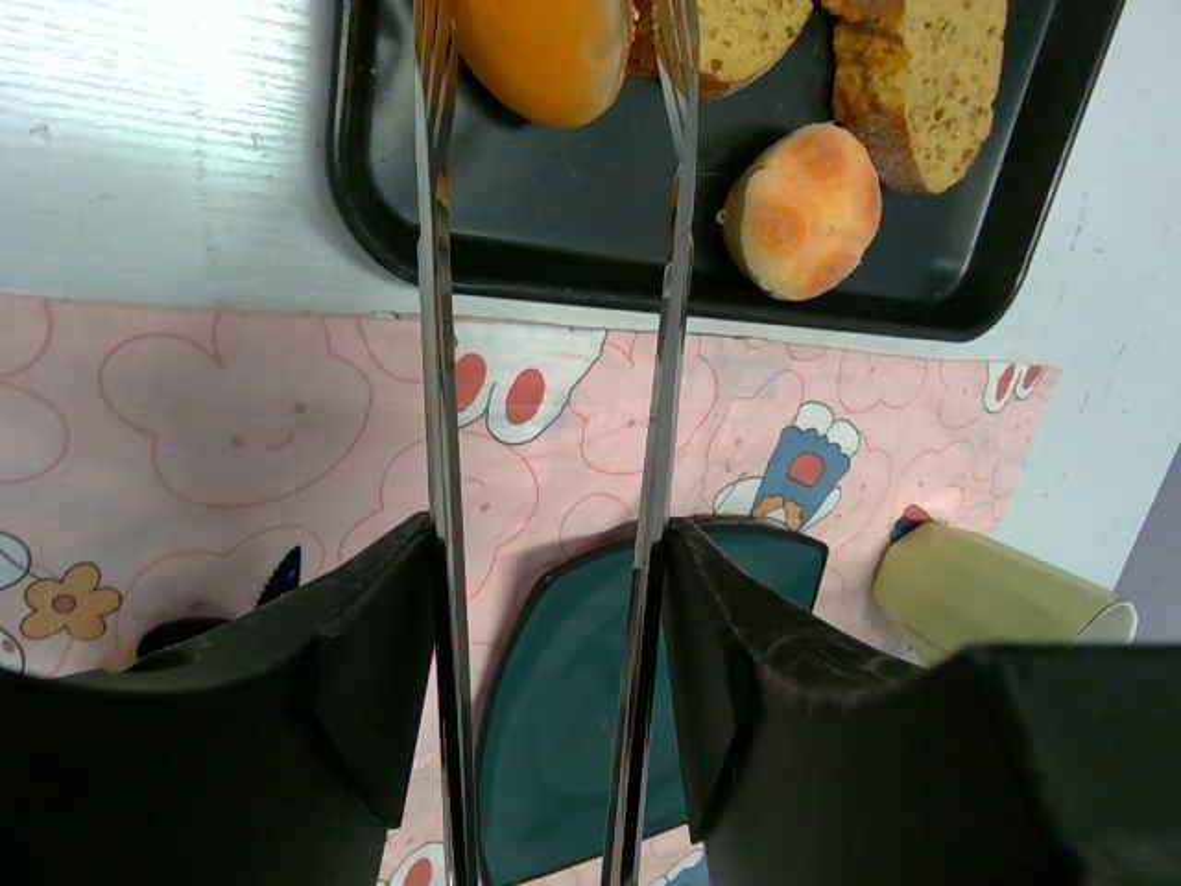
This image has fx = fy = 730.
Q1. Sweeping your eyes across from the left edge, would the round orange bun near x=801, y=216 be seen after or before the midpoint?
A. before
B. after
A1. B.

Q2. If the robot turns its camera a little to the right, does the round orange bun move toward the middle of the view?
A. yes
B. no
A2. A.

